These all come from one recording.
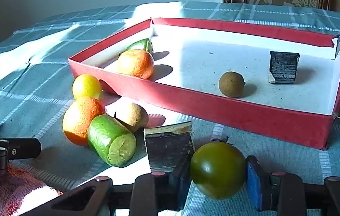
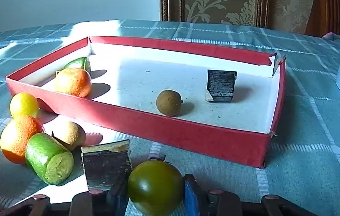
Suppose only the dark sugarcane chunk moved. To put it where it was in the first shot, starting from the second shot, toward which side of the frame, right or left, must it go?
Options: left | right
right
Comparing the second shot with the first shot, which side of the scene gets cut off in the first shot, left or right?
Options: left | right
right
